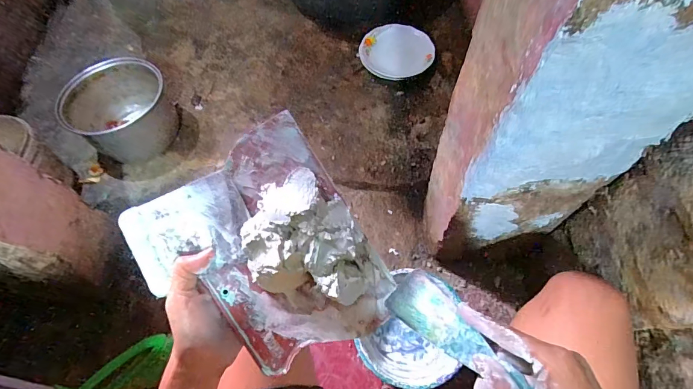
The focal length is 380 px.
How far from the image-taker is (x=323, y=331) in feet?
1.12

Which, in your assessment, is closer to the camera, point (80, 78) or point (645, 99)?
point (645, 99)

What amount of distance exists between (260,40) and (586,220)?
1065 mm

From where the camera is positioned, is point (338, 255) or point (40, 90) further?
point (40, 90)

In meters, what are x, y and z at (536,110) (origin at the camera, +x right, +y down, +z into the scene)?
(0.172, -0.076, 0.340)

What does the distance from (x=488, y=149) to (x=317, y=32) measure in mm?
964

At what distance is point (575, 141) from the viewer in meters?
0.38

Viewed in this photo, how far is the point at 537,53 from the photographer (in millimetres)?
291

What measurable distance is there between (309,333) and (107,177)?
2.826 ft

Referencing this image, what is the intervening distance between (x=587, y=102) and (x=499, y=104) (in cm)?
7.3

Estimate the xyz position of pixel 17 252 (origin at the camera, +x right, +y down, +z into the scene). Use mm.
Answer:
(-506, 88, 577)

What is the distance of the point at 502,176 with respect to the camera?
0.45 meters

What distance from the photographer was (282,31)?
48.66 inches

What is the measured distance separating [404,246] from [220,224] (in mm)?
538

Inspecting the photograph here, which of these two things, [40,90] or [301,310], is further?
[40,90]

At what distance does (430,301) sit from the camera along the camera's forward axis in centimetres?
34.8

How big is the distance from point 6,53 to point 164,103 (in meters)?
0.48

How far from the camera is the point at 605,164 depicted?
0.43 meters

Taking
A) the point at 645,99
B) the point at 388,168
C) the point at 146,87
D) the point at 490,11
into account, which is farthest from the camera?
the point at 146,87

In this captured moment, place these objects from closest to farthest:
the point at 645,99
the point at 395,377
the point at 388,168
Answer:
the point at 645,99 → the point at 395,377 → the point at 388,168

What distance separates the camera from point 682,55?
275 mm

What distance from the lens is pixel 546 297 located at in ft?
1.60

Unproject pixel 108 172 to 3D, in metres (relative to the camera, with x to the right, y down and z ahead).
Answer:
(-0.608, -0.056, 0.961)
